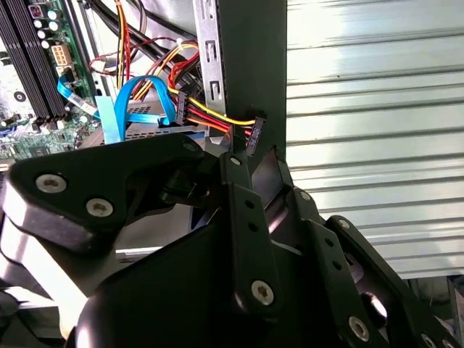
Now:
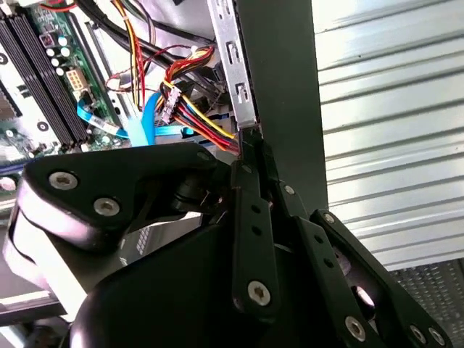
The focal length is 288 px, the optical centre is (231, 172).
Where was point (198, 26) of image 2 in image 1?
[188, 23]
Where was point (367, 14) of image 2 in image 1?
[350, 37]
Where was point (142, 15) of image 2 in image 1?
[136, 3]
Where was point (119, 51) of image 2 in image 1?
[108, 34]
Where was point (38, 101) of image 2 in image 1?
[18, 71]
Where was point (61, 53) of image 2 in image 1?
[49, 26]
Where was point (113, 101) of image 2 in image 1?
[96, 83]
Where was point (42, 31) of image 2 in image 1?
[32, 2]
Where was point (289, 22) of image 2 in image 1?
[265, 32]
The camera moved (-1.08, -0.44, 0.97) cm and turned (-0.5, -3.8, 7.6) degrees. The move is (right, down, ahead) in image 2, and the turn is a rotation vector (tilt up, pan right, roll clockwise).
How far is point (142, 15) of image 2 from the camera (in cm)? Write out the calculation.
In image 1: (136, 3)
Lens distortion: small
Without the rotation = (136, 3) rotated by (0.5, 3.8, -7.6) degrees = (135, 16)
Shift in x = 135 − 142 = -7 px, too small to triangulate
Depth by eye ≈ 26.8 cm
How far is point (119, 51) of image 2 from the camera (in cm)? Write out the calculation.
In image 1: (108, 34)
Lens distortion: small
Without the rotation = (108, 34) rotated by (0.5, 3.8, -7.6) degrees = (113, 51)
Shift in x = 113 − 119 = -6 px, too small to triangulate
Depth by eye ≈ 29.9 cm
